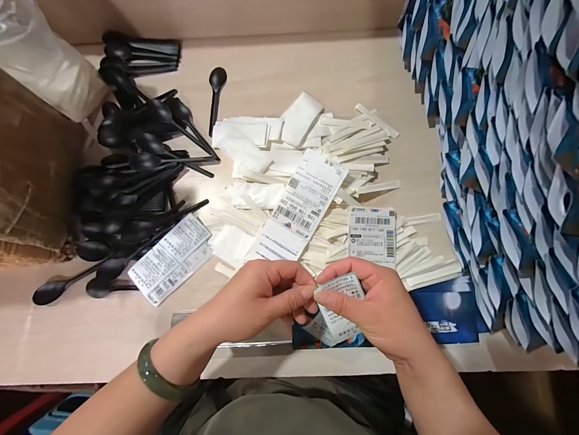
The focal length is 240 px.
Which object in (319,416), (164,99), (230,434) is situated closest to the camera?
(230,434)

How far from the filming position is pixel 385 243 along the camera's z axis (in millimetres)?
387

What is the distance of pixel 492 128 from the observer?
1.008 feet

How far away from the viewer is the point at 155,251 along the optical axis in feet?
1.322

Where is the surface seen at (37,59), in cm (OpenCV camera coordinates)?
(-37.2, -23.4, 36.0)

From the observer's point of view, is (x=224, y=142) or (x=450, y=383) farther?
(x=224, y=142)

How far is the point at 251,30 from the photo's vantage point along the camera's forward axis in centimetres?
48.5

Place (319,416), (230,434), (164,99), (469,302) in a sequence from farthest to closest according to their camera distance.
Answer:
(164,99)
(469,302)
(319,416)
(230,434)

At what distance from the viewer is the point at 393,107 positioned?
43.9cm

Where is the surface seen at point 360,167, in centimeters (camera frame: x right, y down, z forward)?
(11.7, -8.2, 40.0)

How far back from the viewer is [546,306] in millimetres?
261

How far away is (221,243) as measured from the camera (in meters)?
0.401

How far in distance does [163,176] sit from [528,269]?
1.724ft

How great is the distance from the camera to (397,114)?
0.437 m

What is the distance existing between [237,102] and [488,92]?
0.388m

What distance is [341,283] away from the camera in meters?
0.269

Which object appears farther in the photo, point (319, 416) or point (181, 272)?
point (181, 272)

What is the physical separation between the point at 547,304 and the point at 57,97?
0.732 m

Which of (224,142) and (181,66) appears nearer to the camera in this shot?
(224,142)

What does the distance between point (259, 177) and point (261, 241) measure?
11.0 cm

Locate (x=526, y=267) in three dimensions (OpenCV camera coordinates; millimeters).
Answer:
(263, 56, 271)

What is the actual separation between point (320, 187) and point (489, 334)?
338mm

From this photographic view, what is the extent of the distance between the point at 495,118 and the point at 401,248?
20.6 centimetres
